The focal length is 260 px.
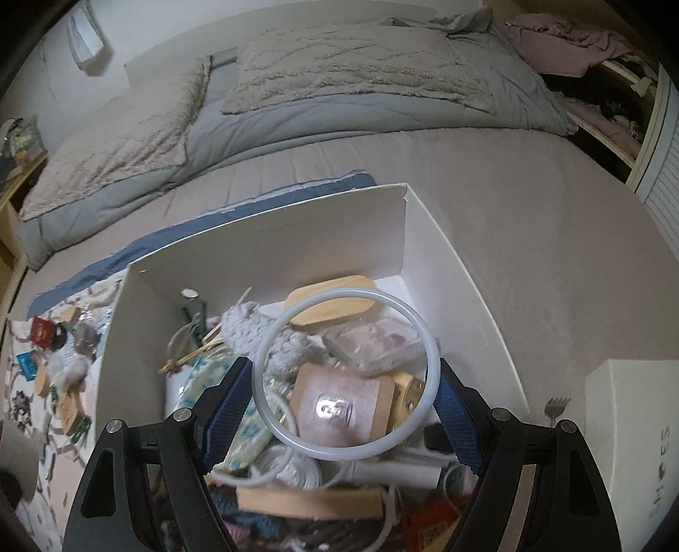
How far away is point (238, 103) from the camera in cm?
45.9

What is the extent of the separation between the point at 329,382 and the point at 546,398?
225mm

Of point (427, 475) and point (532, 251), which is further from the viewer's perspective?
point (532, 251)

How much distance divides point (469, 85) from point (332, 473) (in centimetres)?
79.3

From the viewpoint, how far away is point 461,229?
0.326 meters

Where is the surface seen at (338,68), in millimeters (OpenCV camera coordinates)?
(-9, -512, 437)

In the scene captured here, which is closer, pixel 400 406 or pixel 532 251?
pixel 400 406

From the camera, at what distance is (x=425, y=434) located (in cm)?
17.3

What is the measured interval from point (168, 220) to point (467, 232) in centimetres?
53.2

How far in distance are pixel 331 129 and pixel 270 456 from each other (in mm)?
591

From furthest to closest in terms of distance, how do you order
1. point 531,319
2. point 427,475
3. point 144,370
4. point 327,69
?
point 327,69 → point 531,319 → point 144,370 → point 427,475

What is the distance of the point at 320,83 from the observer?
45.3 centimetres

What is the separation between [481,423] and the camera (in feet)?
0.214

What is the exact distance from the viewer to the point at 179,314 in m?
0.254

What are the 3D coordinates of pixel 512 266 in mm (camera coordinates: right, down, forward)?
(220, -34, 285)

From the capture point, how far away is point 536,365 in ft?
0.699

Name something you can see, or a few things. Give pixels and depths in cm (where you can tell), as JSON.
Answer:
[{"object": "tan square block", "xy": [339, 407], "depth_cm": 16.9}, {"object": "grey fluffy wad", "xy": [255, 326], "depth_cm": 19.9}, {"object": "white box", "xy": [271, 242], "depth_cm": 21.2}, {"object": "small fork", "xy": [557, 405]}]

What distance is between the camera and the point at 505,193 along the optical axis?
0.366 m
